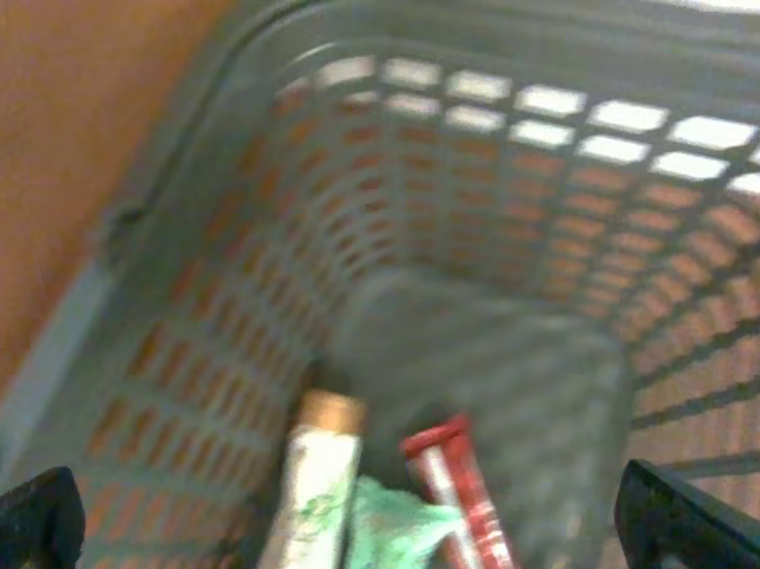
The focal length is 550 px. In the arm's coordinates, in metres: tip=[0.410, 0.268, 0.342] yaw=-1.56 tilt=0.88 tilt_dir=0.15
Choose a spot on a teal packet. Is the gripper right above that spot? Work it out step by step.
Teal packet: at (402, 526)
Where the gripper would land: (423, 530)
Offset right in the image ~ -0.014 m
Offset up in the image ~ 0.002 m
Image right, in the arm's axes = (cos(yaw), sin(yaw)) = (cos(-1.56), sin(-1.56)) = (0.011, -1.000)
Image up, in the arm's axes = (-sin(yaw), cos(yaw)) = (1.000, 0.011)
Move = offset right * image right + offset up * image up = -0.014 * (0.011, -1.000) + 0.002 * (1.000, 0.011) = (0.002, 0.014) m
Goal = tip + move = (0.410, 0.268) + (0.002, 0.014) = (0.412, 0.282) m
Distance to move = sqrt(0.002**2 + 0.014**2) = 0.014 m
Lined up (within 0.02 m)? 0.014 < 0.02, so yes
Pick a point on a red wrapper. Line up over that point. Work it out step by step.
Red wrapper: at (439, 451)
Where the gripper would land: (423, 530)
Offset right in the image ~ 0.013 m
Offset up in the image ~ 0.053 m
Image right, in the arm's axes = (cos(yaw), sin(yaw)) = (cos(-1.56), sin(-1.56)) = (0.011, -1.000)
Image up, in the arm's axes = (-sin(yaw), cos(yaw)) = (1.000, 0.011)
Move = offset right * image right + offset up * image up = 0.013 * (0.011, -1.000) + 0.053 * (1.000, 0.011) = (0.053, -0.012) m
Goal = tip + move = (0.410, 0.268) + (0.053, -0.012) = (0.463, 0.256) m
Distance to move = sqrt(0.053**2 + (-0.012)**2) = 0.054 m
Lined up before the move (within 0.02 m)? 0.054 >= 0.02, so no
